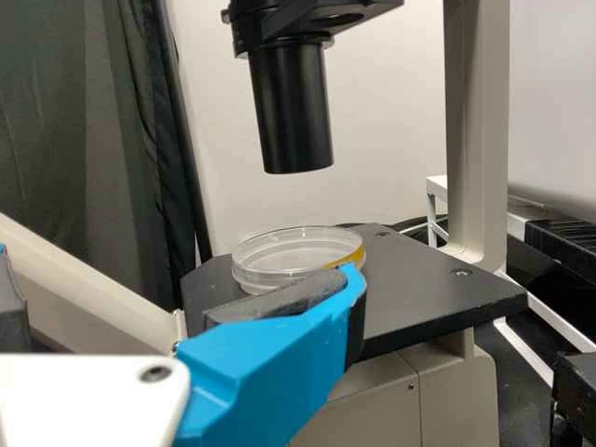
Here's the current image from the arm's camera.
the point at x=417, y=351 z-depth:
262 millimeters
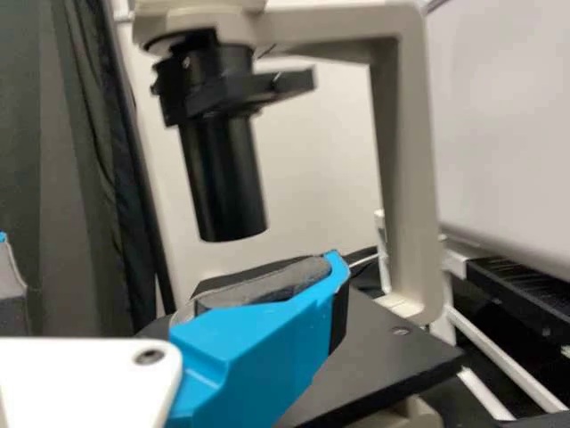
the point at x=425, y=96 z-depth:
247 millimeters
